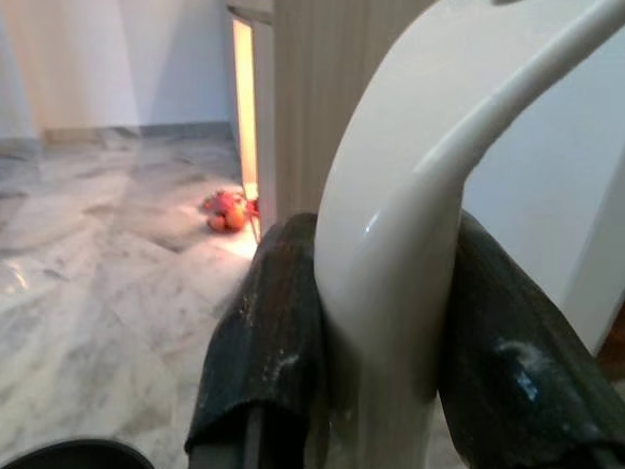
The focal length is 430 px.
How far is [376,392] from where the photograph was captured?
0.067 m

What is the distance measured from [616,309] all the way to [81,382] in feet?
3.874

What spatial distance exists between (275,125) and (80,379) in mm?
762

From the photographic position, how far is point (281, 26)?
2.814 ft

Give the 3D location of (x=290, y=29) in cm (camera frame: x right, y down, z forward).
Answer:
(-4.4, -40.7, 86.1)

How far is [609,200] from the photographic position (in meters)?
0.706

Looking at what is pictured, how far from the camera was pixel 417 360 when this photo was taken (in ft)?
0.216

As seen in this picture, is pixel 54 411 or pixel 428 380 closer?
pixel 428 380

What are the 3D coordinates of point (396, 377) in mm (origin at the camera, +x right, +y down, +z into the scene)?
(13, 22, 66)

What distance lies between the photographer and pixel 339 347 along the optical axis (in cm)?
6.4

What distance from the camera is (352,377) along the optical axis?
66 millimetres

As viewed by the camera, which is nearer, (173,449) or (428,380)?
(428,380)

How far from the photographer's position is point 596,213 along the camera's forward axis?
0.724 m

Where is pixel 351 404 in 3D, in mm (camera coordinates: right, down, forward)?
(6, 27, 69)

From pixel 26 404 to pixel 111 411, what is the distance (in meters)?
0.200

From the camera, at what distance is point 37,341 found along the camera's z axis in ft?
3.808

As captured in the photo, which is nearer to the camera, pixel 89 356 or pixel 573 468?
pixel 573 468

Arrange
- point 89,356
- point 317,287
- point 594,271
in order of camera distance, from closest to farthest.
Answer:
point 317,287
point 594,271
point 89,356

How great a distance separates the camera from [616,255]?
76.9 cm

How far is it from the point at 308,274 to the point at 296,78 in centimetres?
90.4

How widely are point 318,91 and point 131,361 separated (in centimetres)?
80.4

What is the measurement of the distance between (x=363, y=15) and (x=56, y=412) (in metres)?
1.074

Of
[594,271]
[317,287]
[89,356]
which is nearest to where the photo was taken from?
[317,287]
